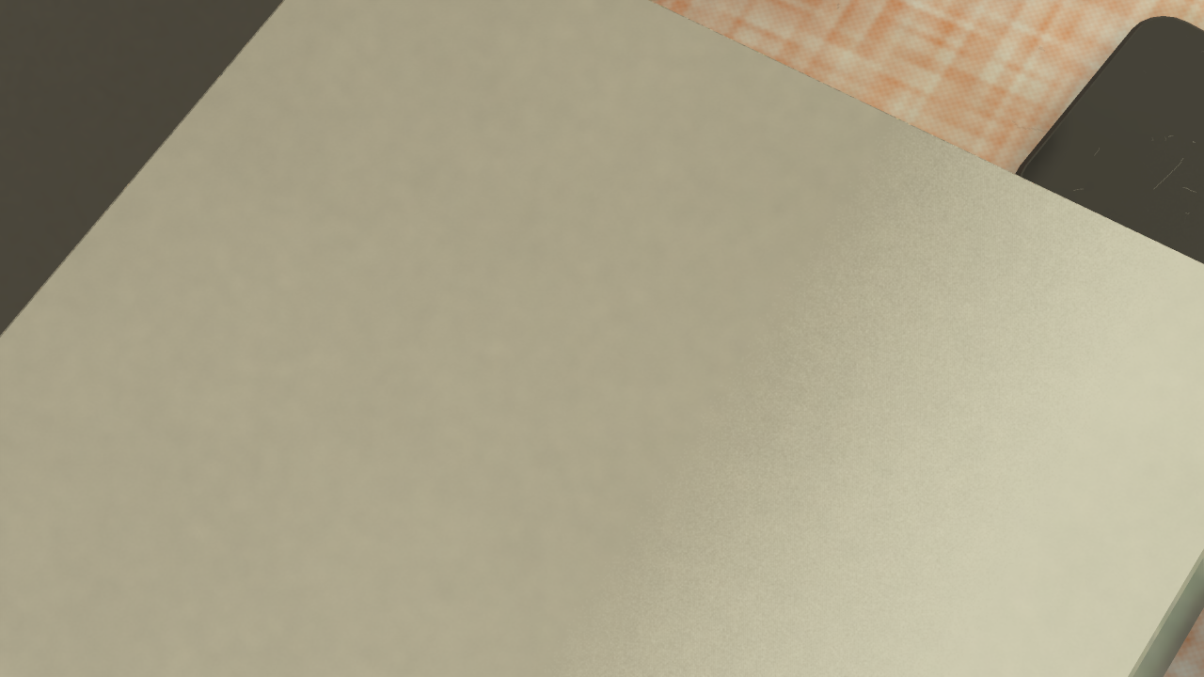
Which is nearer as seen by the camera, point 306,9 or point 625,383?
point 625,383

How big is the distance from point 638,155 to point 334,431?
99 mm

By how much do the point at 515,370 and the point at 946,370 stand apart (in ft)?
0.31

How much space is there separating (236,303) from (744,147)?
0.12 m

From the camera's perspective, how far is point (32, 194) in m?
1.20

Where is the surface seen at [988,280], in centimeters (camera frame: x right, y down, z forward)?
(8.7, -1.3, 73.7)

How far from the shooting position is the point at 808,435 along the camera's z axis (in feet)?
2.35

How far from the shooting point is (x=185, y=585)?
2.294 ft

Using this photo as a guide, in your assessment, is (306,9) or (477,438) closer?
(477,438)

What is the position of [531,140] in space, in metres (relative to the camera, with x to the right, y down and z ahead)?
(-0.016, -0.046, 0.760)

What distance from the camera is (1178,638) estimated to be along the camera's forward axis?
72.8cm

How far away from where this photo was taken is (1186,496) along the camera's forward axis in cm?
70.7

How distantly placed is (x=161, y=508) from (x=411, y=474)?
0.05 metres

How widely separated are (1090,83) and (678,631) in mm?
207

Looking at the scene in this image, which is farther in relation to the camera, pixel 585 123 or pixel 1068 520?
pixel 585 123

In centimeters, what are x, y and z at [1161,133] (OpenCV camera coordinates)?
(13.8, -5.0, 80.8)

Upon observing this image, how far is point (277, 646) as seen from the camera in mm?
691

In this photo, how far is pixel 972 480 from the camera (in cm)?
71.0

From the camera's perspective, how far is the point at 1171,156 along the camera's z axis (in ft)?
2.64

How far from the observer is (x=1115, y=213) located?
796mm

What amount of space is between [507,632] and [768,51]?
0.675 feet
